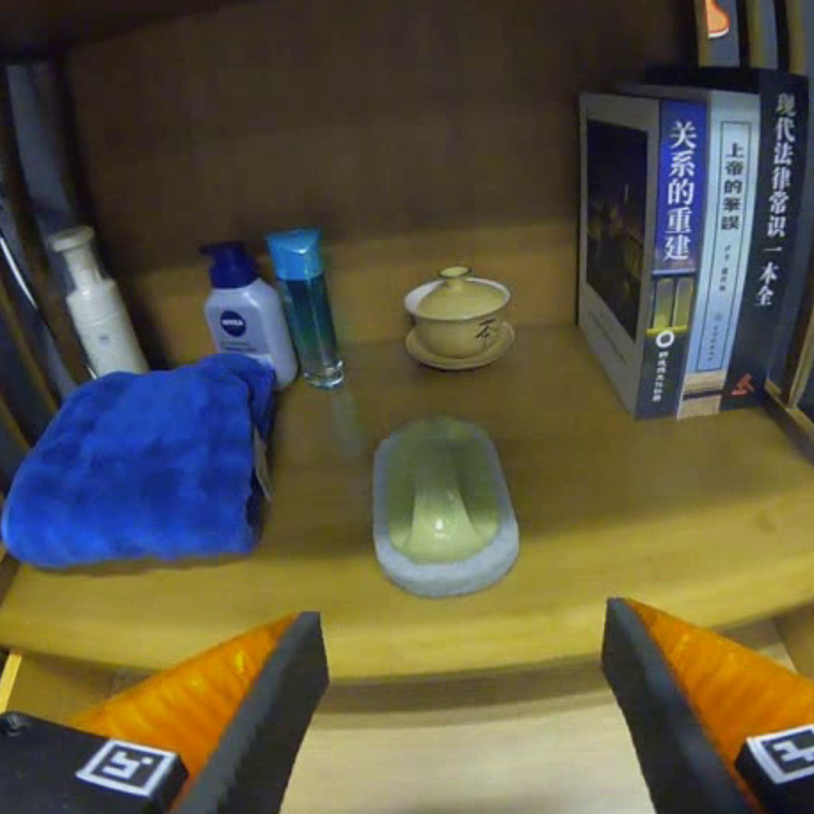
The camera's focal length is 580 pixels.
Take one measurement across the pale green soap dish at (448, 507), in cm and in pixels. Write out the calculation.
Actual size ≈ 6.9 cm
Edges: (373, 515), (512, 499)
Size in the image = sqrt((512 - 373)^2 + (515 - 499)^2) = 140 px
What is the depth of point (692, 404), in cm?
37.4
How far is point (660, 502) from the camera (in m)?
0.312
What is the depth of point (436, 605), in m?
0.262
